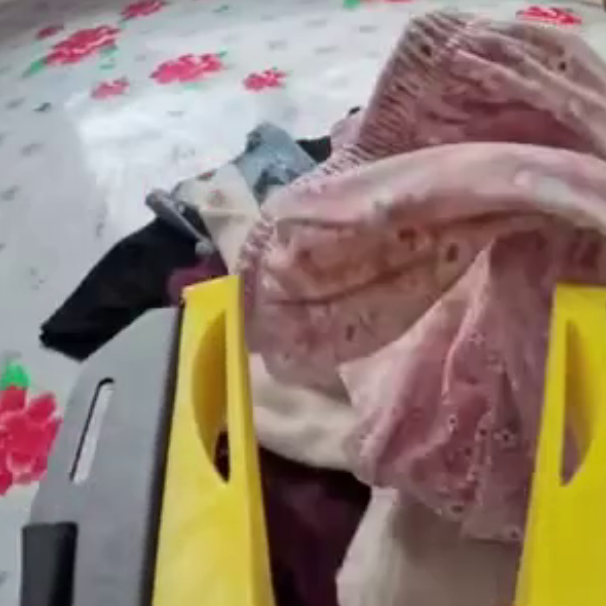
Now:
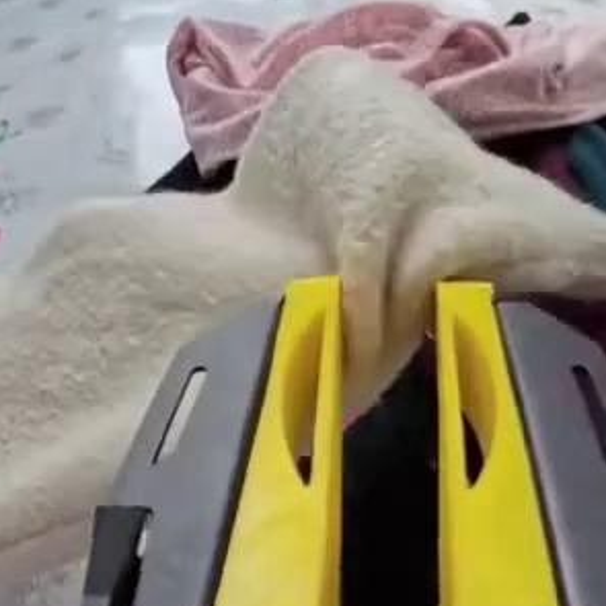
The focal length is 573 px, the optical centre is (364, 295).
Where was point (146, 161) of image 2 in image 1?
[60, 285]
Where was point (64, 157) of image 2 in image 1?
[5, 285]
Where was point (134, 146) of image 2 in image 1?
[52, 273]
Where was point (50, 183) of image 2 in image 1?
out of view
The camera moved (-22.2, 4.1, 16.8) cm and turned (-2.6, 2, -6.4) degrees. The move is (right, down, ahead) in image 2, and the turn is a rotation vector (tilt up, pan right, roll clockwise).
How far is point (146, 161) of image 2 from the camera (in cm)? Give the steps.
In image 1: (60, 285)
Lens distortion: too large to triangulate
Depth ≈ 55.6 cm
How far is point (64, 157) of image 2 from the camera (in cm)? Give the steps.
In image 1: (5, 285)
Lens distortion: too large to triangulate
Depth ≈ 55.7 cm
